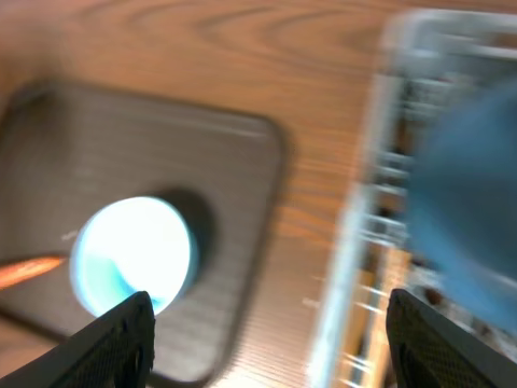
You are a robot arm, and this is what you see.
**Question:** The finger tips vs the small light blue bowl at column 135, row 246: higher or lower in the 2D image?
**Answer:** In the 2D image, the finger tips appear lower than the small light blue bowl at column 135, row 246.

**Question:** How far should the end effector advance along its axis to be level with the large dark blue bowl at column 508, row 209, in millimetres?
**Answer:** Roughly 136 millimetres ahead of the tips.

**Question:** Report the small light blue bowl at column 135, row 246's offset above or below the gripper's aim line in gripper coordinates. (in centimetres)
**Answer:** The gripper should go 13.9 centimetres down.

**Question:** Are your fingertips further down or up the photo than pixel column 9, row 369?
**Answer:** In the photo, the fingertips appear further up.

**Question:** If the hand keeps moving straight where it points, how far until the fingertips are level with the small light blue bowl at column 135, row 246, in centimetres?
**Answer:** About 24.7 centimetres along the axis.

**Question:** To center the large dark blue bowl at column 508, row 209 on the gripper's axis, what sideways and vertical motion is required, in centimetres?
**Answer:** Shift 16.4 centimetres right and 3.6 centimetres down.

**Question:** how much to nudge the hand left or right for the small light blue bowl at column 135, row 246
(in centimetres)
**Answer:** About 14.0 centimetres left, I think.

